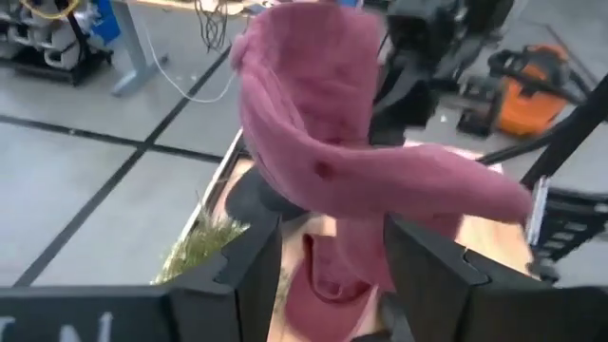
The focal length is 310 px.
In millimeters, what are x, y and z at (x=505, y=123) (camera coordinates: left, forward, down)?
(-1500, 2294, -384)

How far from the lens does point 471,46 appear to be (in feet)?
1.067

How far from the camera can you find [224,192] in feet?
2.455

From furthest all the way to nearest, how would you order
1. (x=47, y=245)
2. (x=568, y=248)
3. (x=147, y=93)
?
(x=147, y=93) > (x=47, y=245) > (x=568, y=248)

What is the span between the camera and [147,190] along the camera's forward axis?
72.09 inches

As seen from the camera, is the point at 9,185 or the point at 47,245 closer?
the point at 47,245

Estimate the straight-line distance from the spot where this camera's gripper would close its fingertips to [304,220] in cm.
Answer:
56.2

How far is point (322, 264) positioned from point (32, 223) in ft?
5.899

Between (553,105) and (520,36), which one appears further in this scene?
(520,36)

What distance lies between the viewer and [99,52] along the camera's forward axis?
106.74 inches

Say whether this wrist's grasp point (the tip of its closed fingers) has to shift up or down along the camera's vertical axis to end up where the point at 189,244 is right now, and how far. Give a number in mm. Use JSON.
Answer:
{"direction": "down", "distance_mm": 81}

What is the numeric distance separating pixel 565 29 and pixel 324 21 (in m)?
4.991

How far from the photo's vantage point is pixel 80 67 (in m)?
2.548

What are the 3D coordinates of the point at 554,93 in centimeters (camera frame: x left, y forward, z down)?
(-170.0, 208.7, -55.3)

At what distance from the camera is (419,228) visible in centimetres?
8.9

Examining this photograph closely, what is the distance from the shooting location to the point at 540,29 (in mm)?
3702

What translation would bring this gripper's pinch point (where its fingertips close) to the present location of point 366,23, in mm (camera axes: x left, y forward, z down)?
(-35, 120, -132)

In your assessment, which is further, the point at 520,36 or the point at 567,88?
the point at 520,36

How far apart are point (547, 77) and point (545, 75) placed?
0.72 inches

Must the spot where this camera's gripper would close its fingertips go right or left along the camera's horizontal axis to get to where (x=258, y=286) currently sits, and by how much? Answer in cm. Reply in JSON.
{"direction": "left", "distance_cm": 2.2}

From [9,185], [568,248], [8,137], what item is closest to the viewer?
[568,248]

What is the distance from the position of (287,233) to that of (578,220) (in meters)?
0.735

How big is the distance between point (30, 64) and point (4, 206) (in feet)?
4.669

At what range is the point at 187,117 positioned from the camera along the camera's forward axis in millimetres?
2351

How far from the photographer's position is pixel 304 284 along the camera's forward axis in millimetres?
597

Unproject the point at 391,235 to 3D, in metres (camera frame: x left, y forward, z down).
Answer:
(-0.027, 0.097, 0.019)

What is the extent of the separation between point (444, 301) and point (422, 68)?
0.277 metres
